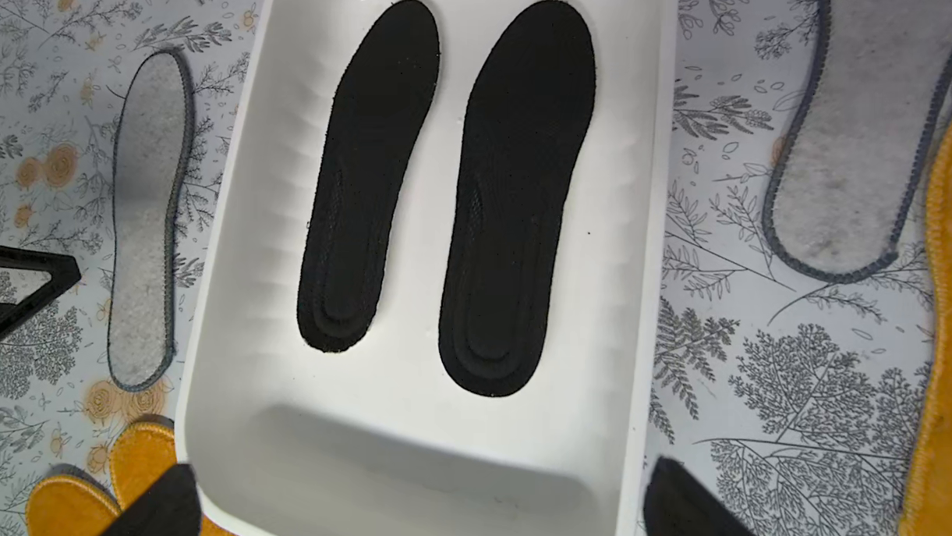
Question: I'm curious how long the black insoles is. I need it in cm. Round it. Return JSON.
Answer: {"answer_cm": 23}

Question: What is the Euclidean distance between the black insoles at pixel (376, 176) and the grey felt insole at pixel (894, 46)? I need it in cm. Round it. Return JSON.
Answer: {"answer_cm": 30}

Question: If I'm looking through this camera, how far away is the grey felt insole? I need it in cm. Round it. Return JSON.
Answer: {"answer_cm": 29}

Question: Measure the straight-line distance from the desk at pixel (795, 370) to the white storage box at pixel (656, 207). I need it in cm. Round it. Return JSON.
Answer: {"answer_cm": 12}

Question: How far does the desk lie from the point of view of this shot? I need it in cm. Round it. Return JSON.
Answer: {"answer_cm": 27}

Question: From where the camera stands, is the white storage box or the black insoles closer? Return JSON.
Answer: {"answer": "white storage box"}

